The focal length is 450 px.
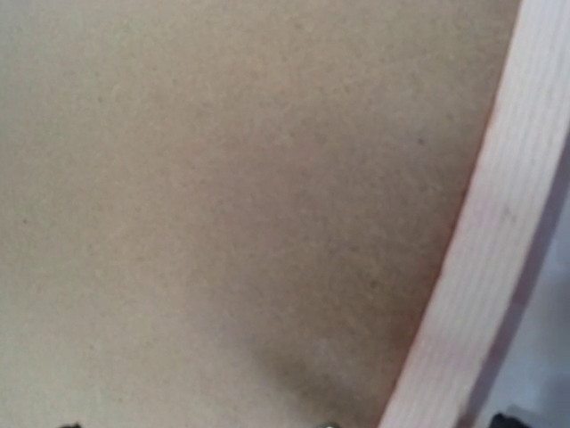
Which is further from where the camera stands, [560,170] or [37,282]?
[37,282]

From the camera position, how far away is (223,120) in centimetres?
14.4

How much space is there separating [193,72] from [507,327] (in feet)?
0.41

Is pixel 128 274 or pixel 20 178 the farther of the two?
pixel 20 178

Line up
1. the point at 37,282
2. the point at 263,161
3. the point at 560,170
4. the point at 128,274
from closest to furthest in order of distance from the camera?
1. the point at 560,170
2. the point at 263,161
3. the point at 128,274
4. the point at 37,282

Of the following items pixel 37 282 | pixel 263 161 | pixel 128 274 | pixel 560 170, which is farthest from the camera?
pixel 37 282

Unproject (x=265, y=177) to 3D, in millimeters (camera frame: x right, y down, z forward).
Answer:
(-4, -11, 136)

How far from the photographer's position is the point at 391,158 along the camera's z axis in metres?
0.12

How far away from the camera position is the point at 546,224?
0.10 m

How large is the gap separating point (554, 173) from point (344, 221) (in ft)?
0.18

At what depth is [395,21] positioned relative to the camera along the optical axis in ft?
0.38

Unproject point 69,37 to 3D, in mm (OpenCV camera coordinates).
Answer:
(-96, -80, 188)

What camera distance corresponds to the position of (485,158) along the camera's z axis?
10.3cm

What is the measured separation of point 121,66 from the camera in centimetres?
16.9

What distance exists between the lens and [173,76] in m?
0.15

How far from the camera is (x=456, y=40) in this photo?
0.11 metres

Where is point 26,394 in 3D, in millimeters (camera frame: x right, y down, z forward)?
(-129, 91, 203)

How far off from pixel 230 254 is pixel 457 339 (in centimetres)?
7.2

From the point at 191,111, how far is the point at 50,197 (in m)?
0.09

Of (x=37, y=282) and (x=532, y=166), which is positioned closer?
(x=532, y=166)

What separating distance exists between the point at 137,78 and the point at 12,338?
14.8 centimetres

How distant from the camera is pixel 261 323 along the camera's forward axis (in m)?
0.14

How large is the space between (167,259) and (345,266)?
0.214ft
